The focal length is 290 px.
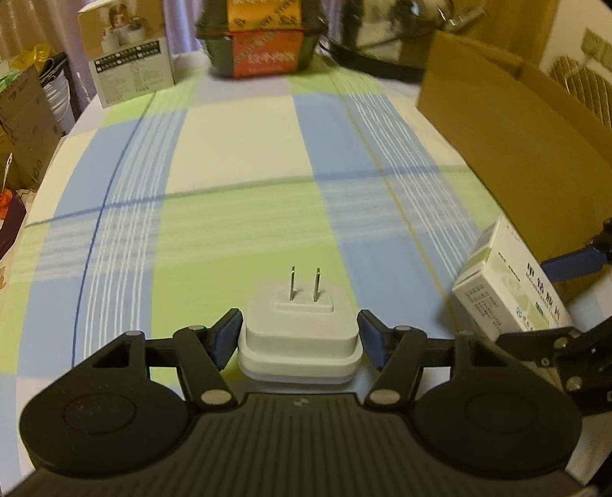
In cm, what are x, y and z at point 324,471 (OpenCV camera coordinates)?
(0.4, 4.0, 4.0)

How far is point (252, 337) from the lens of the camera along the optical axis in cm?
12.5

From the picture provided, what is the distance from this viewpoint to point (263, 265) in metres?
0.213

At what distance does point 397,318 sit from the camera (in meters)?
0.193

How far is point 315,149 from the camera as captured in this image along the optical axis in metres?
0.295

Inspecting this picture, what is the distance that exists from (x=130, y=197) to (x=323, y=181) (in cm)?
19.1

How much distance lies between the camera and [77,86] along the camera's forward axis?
94.7cm

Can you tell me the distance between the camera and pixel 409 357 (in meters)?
0.079

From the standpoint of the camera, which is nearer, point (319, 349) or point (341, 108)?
point (319, 349)

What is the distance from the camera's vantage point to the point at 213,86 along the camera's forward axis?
37.6 cm

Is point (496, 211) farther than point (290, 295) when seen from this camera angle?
Yes

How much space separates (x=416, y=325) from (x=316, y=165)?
0.582ft

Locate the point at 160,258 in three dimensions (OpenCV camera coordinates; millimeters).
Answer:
(-115, 9, 209)

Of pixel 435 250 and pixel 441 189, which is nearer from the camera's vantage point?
pixel 435 250

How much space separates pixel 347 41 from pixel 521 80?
12.38 inches

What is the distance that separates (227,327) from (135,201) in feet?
0.640

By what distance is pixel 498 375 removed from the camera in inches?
2.32

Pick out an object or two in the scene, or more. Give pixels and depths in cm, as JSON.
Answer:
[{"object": "printed box", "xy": [129, 64], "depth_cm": 31.1}, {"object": "carton", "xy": [511, 161], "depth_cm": 23.2}]
